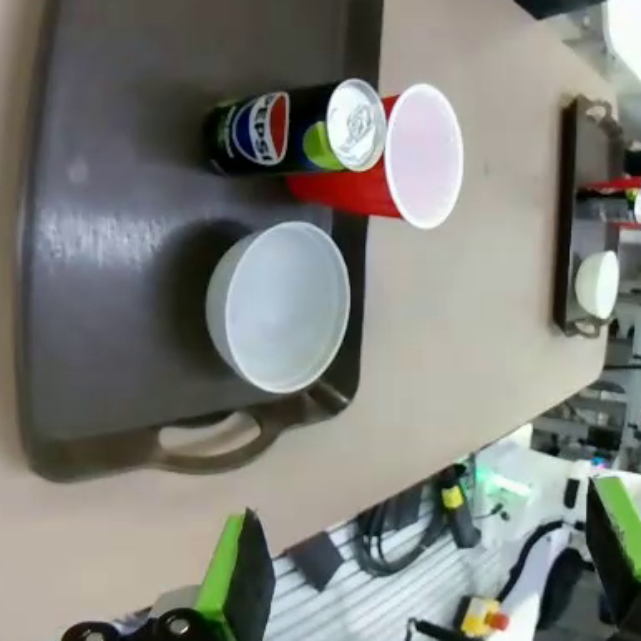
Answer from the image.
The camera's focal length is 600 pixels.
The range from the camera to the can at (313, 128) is 0.32 m.
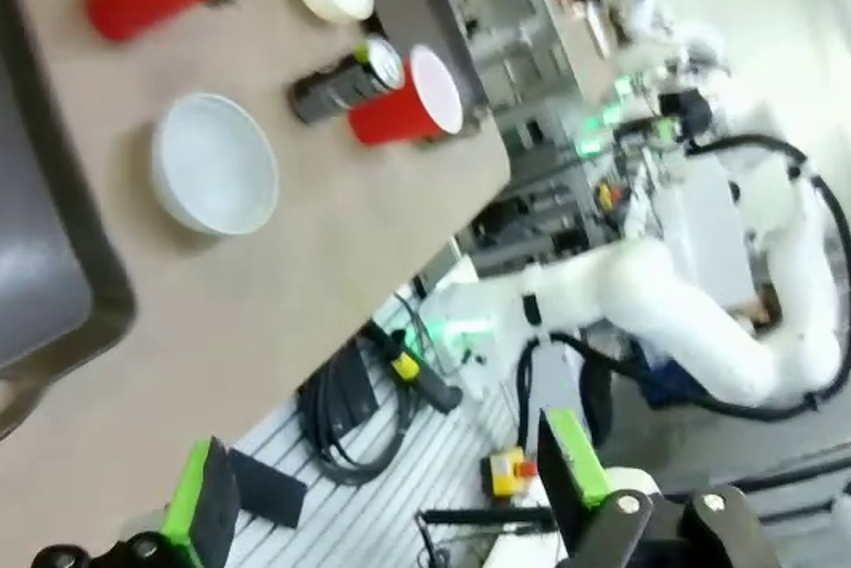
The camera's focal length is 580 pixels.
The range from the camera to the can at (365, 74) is 0.51 m.
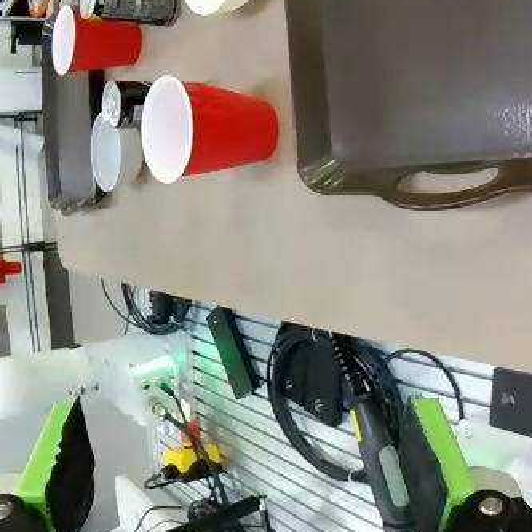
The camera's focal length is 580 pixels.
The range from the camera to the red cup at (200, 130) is 0.49 m.
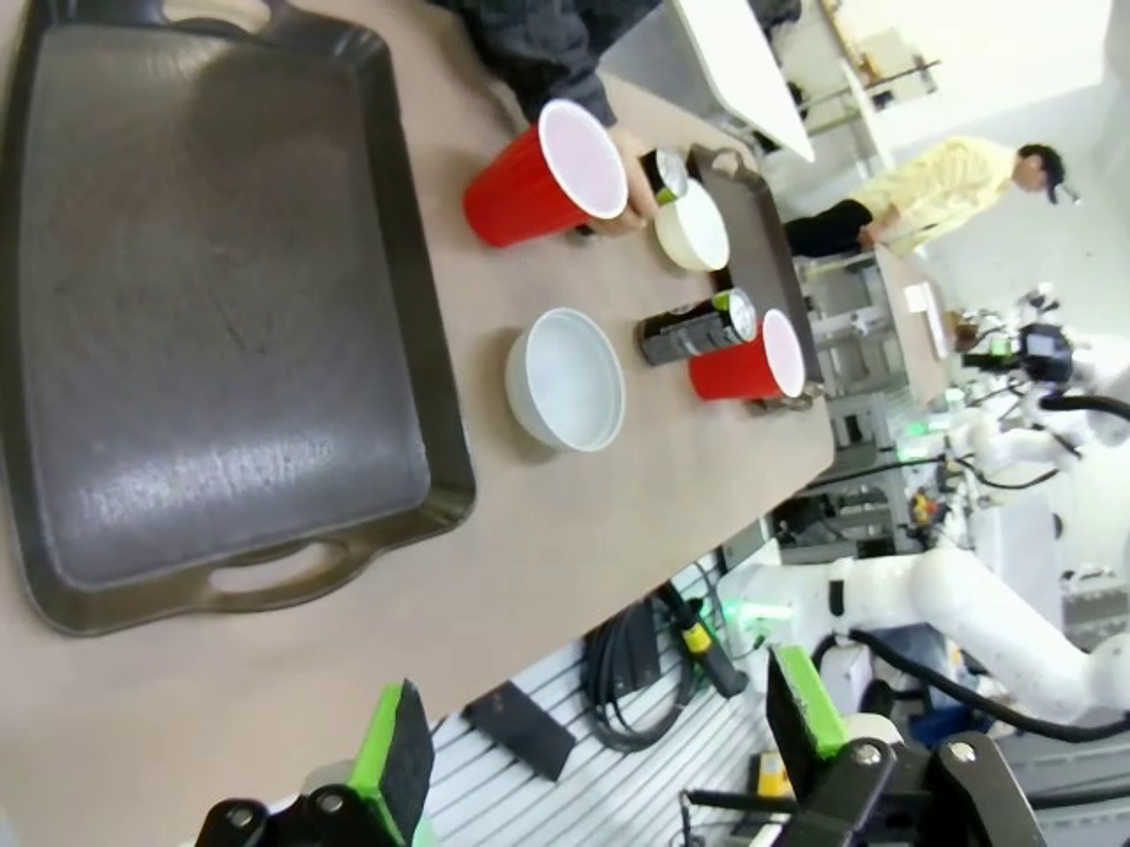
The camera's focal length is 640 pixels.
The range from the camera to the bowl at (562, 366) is 0.53 m.
